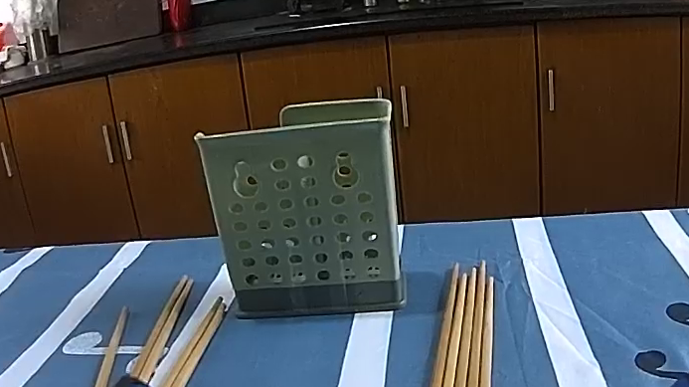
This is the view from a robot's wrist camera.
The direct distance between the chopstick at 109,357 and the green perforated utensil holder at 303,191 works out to 188 mm.
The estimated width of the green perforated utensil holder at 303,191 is 127 mm.
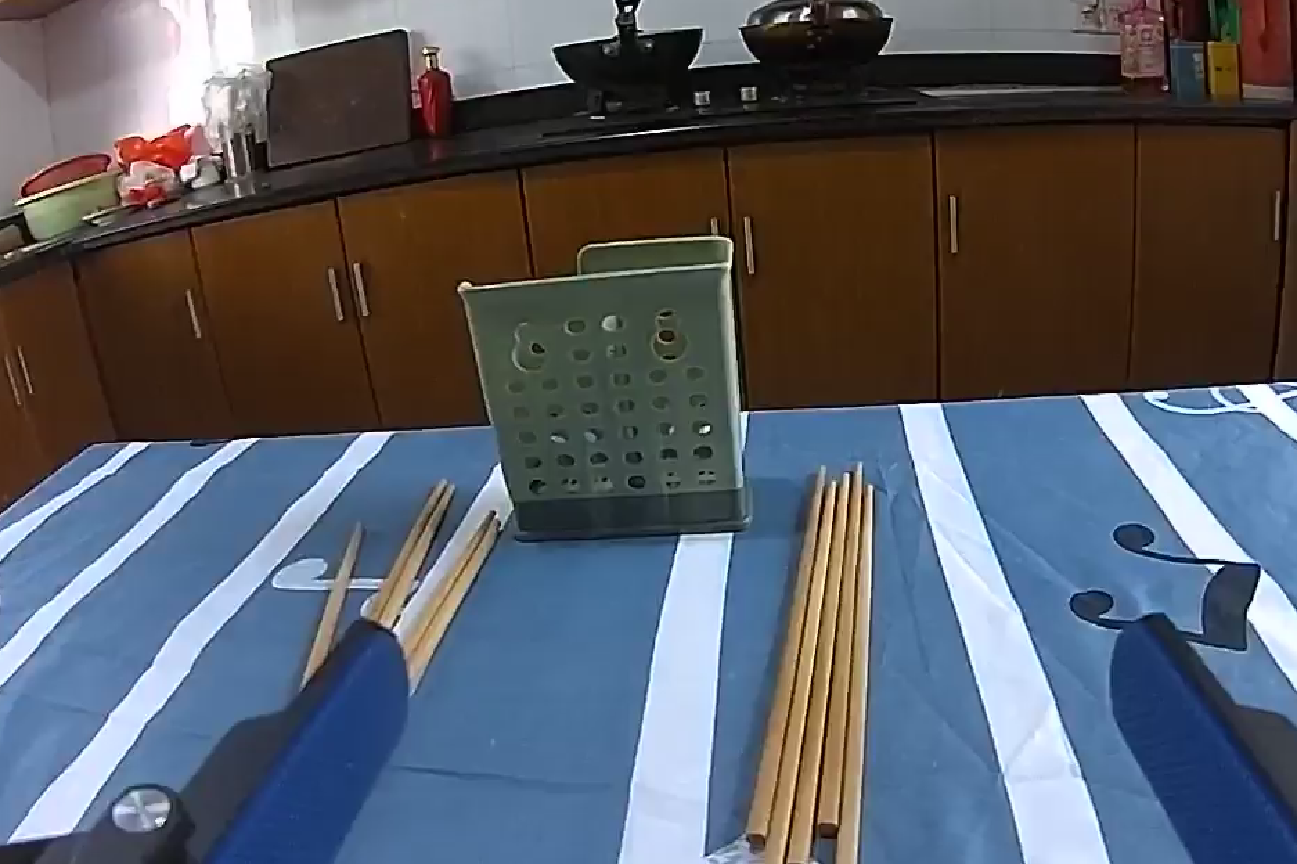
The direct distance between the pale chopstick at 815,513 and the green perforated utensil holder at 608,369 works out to 130 mm.
